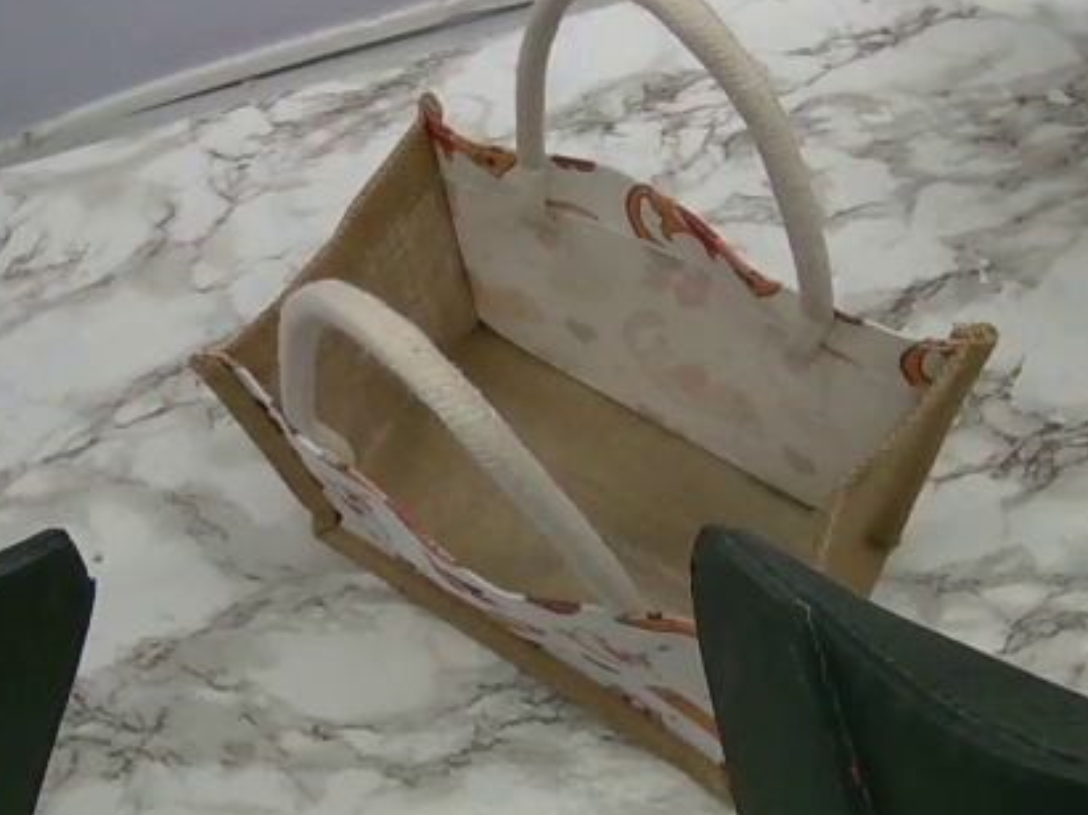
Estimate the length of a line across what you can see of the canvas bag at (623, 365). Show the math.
Actual size: about 25.4 cm
Endpoints: (389, 160), (872, 584)
Size in the image = sqrt((872 - 389)^2 + (584 - 160)^2) = 643 px
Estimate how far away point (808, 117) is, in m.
0.54
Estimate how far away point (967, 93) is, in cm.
52.6
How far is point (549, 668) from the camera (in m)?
0.43
